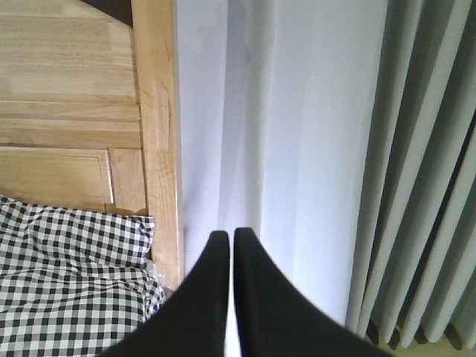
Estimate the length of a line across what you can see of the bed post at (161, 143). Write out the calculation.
Actual size: about 6.8 cm
Edges: (142, 145), (179, 143)
Size in pixels = sqrt((179 - 142)^2 + (145 - 143)^2) = 37 px
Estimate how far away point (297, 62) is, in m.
0.724
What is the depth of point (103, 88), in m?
0.648
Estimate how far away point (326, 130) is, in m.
0.776
